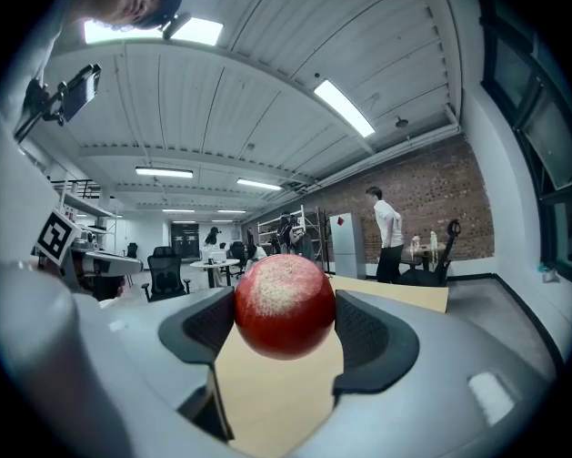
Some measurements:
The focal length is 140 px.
Q1. Please tell me the depth of the surface at (208, 274) as seen from the camera. (Unit: m)
A1. Around 2.36 meters.

Q2. Could you estimate how far the apple near (286, 304) is from the camera, in m?
A2. Around 0.07 meters.

Q3. Range to the surface at (225, 189), in m?
A3. Around 4.14 meters.

Q4. Camera-wise, the surface at (328, 186) or the surface at (349, 147), which is closer?
A4. The surface at (349, 147).

Q5. distance camera the surface at (359, 135)
(Unit: m)
A5. Around 1.89 meters.

Q6. How far away from the viewer does the surface at (167, 294) sit, in m?
A6. Around 1.41 meters.

